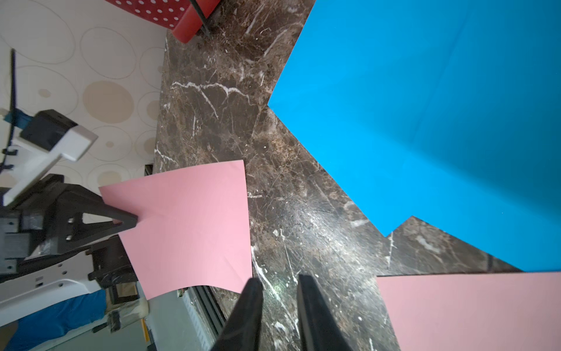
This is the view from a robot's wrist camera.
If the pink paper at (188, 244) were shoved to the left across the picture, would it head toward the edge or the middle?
the edge
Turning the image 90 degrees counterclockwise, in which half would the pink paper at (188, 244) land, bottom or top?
bottom
